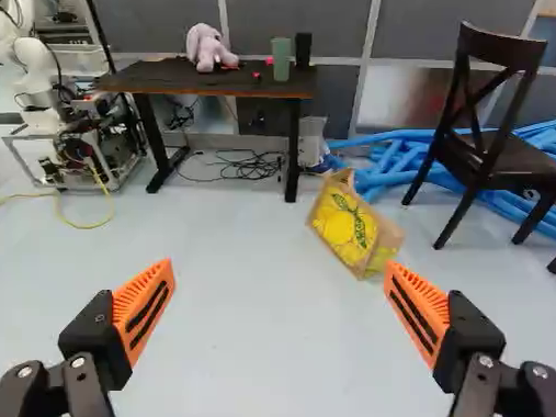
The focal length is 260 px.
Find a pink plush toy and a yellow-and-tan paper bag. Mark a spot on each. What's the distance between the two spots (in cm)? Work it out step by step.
Pink plush toy: pixel (208, 45), depth ≈ 134.3 cm
Yellow-and-tan paper bag: pixel (354, 226), depth ≈ 116.4 cm
Difference in the image plane ≈ 115.6 cm
Depth difference = 134.3 − 116.4 = 17.9 cm
Straight-line distance = √(difference in the image plane² + depth difference²) = √(115.6² + 17.9²) = 117.0 cm
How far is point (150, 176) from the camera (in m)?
1.771
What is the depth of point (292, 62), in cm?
150.1
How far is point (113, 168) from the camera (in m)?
1.569
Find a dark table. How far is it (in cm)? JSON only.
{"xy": [207, 79], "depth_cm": 126.4}
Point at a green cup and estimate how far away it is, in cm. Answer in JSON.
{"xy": [282, 58], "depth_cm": 117.4}
